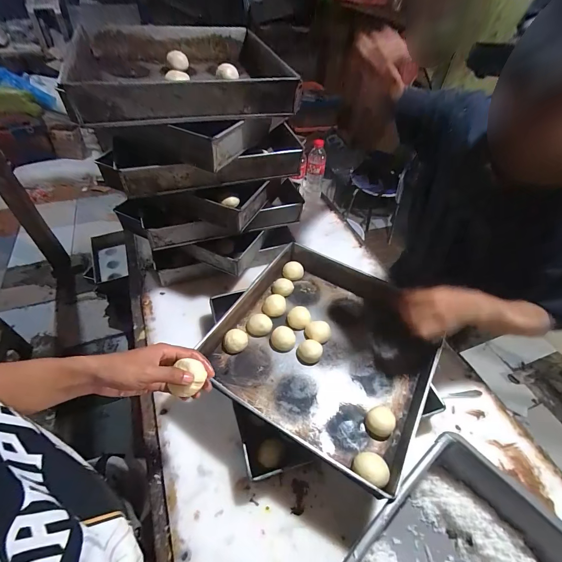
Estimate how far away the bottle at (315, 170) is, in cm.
106.7
